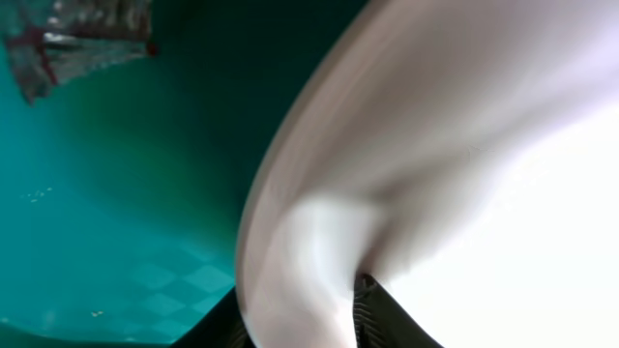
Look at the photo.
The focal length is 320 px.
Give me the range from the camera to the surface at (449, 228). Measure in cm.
8.9 cm
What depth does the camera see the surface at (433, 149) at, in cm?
7.5 cm
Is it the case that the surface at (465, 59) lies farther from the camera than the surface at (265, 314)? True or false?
false
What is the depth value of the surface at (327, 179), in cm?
7.3 cm
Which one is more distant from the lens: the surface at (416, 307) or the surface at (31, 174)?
the surface at (416, 307)
